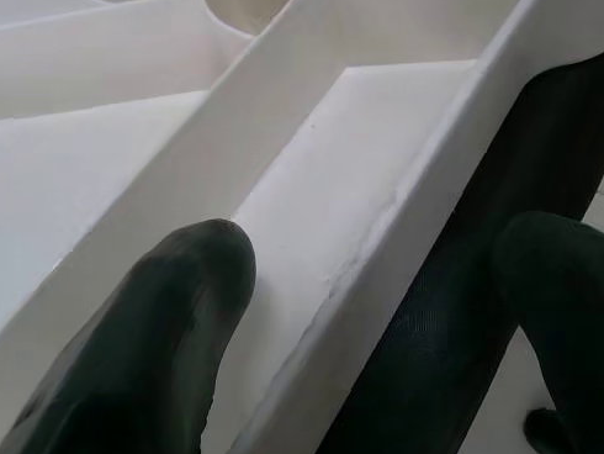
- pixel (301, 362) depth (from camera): 3.2 in
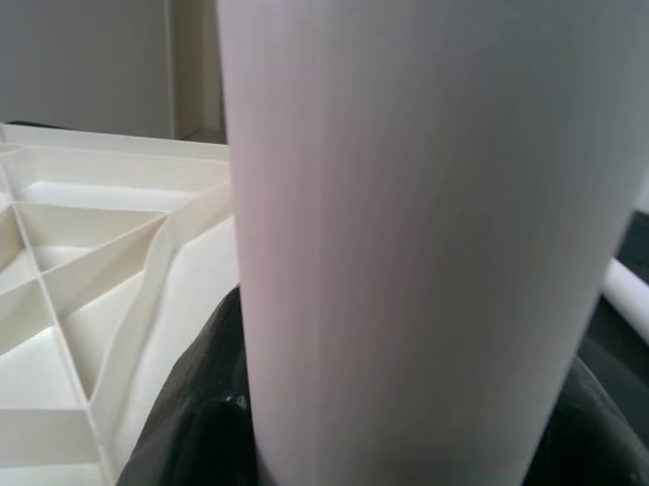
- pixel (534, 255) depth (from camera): 2.0 in
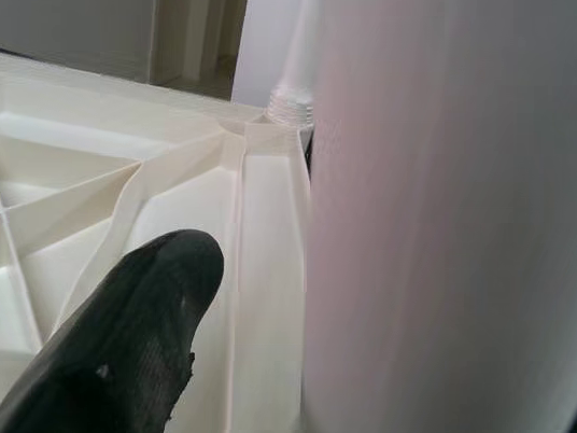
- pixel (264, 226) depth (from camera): 9.0 in
